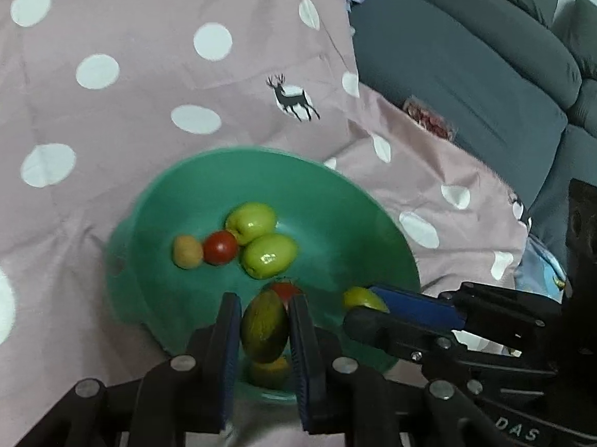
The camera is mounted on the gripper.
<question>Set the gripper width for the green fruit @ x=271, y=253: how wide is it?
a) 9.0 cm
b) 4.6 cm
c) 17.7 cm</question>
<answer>b) 4.6 cm</answer>
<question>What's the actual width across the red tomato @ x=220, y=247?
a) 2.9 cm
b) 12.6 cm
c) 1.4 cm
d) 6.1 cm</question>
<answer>a) 2.9 cm</answer>
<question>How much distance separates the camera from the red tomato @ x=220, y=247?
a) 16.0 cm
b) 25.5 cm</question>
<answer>b) 25.5 cm</answer>
